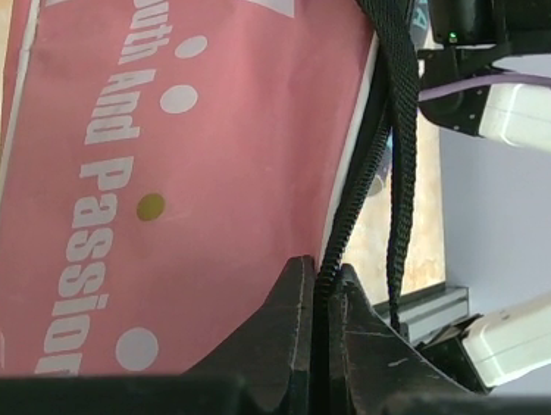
which is deeper the surface at 163,147 or the surface at 450,143
Use a full sentence.
Comparing the surface at 450,143 and the surface at 163,147, the more distant object is the surface at 450,143.
Give the pixel coordinates of any white lettering.
146,43
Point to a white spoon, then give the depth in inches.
I don't see any white spoon in this image.
